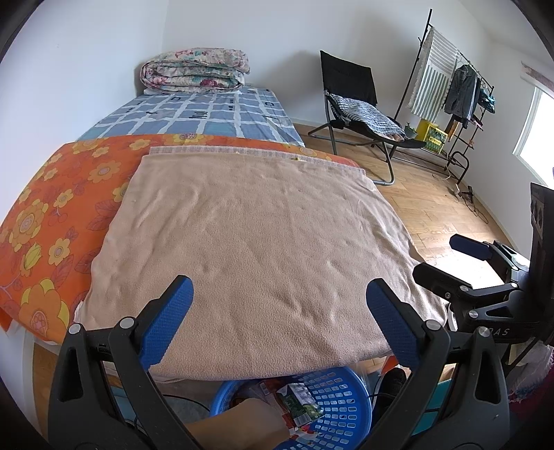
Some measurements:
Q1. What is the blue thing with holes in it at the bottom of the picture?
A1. It is a blue plastic basket with a few things inside.

Q2. Can you see whether the black folding chair at 349,75 or the tan blanket at 249,248 is farther from the camera?
A2. The black folding chair.

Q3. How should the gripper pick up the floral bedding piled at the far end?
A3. Grip it firmly through several layers and lift slowly so that it stays folded.

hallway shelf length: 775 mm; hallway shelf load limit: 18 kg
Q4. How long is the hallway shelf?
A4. The hallway shelf is 775 mm long.

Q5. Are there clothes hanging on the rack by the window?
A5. Yes, there are.

Q6. From the camera's point of view, is the blue checked sheet at 207,113 more than 0.7 m away? (yes/no)
A6. Yes.

